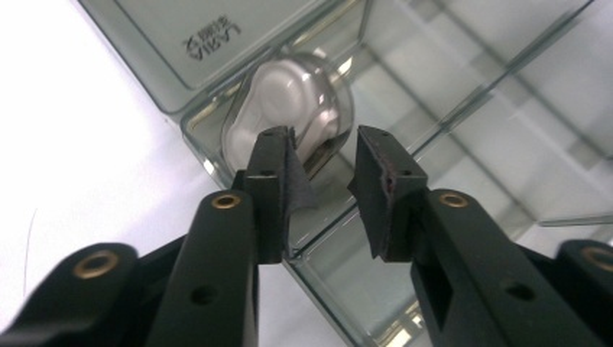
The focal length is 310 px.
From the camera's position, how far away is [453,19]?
167mm

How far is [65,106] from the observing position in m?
0.159

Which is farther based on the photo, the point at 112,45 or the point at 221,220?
the point at 112,45

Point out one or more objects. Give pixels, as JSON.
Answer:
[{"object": "clear shell", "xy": [286, 97]}]

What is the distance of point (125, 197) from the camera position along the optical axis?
0.490 ft

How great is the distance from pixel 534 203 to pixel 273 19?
0.490 feet

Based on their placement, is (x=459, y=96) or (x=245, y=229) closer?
(x=245, y=229)

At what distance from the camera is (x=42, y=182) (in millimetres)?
151

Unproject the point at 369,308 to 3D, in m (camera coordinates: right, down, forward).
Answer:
(0.028, 0.060, 0.139)

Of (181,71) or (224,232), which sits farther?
(181,71)

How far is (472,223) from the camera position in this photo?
0.210 feet

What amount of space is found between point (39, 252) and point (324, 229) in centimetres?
13.2

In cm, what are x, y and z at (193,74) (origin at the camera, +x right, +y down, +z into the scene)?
(-5.2, -4.6, 14.4)

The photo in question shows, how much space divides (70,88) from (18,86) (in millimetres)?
27

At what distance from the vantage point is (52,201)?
149 millimetres

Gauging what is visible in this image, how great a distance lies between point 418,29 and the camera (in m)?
0.124

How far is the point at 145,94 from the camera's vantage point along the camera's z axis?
16.0 centimetres
